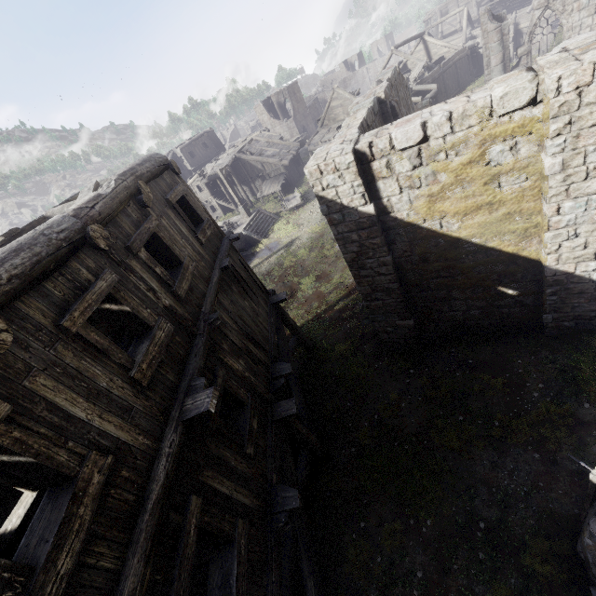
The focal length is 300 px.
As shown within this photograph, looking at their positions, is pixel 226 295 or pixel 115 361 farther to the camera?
pixel 226 295

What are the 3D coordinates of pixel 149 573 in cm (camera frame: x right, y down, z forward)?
(-161, 299, 324)

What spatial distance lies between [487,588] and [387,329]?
6581mm

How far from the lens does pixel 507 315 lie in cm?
876

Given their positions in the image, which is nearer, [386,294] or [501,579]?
[501,579]

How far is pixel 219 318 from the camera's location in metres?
6.38

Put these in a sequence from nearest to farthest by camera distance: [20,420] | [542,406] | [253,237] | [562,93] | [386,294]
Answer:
[20,420] → [562,93] → [542,406] → [386,294] → [253,237]

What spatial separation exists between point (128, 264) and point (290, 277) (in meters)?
15.3

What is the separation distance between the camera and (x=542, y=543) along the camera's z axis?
5.42m

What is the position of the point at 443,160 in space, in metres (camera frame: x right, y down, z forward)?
(3.15, -2.97, 6.45)

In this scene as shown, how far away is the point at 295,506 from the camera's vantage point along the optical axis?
5.52m

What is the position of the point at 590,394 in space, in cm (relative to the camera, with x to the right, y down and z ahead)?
(675, 222, 687)

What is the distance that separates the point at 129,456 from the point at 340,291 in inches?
544

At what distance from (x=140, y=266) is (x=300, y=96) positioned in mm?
55250

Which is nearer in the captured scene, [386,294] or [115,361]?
[115,361]

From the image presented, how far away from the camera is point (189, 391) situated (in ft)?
16.3

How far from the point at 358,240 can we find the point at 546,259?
4336 mm

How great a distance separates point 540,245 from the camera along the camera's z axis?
23.1 feet

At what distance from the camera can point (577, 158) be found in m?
5.41

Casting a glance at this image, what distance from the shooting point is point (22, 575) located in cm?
246

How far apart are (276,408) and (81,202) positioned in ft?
19.2

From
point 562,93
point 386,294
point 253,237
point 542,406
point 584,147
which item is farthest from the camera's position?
point 253,237

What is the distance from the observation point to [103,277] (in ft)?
14.8
